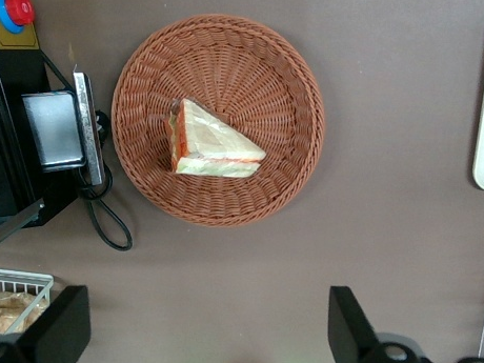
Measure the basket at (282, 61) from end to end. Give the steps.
Actual size ≈ 28.8 cm
Edges: (112, 121), (324, 121)
Size in pixels = 324 - 112 = 212 px
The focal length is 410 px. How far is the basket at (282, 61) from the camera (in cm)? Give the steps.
Depth = focal length · actual size / size in pixels = 410 · 28.8 / 212 = 55.7 cm
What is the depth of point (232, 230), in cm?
65.5
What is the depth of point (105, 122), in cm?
60.0
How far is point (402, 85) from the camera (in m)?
0.58
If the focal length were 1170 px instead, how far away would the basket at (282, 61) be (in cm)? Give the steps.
Depth = focal length · actual size / size in pixels = 1170 · 28.8 / 212 = 158.9 cm
